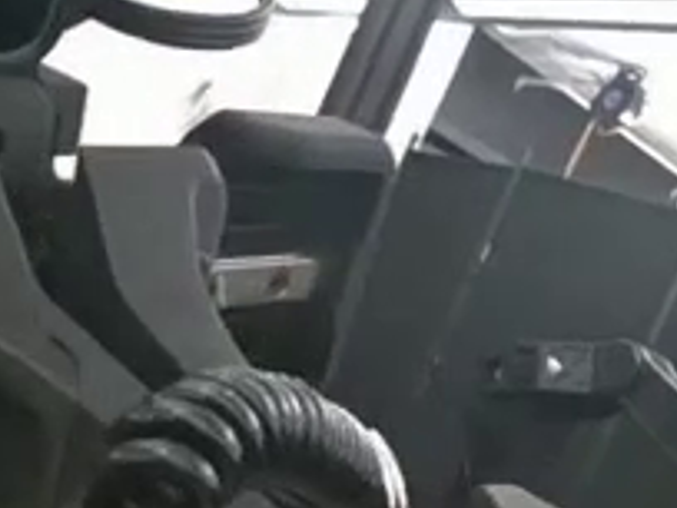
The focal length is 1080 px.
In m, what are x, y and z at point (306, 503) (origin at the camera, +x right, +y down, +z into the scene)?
(-0.003, 0.025, 0.105)

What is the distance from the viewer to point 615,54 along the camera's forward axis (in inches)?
171.87

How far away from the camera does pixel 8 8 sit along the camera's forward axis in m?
0.168

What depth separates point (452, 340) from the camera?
2.928 meters

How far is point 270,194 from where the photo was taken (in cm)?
20.5

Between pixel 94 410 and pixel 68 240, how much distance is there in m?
0.041

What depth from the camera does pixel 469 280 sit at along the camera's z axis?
296.5 centimetres

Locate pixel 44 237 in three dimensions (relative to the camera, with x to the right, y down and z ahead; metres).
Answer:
(-0.045, -0.002, 0.162)

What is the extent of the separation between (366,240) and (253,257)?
28 mm

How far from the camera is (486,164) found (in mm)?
3089

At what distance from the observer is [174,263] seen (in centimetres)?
15.7

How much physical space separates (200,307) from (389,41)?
517 millimetres

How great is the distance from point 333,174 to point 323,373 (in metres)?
0.048

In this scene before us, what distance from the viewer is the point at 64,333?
0.133m

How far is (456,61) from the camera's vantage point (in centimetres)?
440.3

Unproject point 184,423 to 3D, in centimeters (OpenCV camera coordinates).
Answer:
(-1.3, 1.4, 8.8)
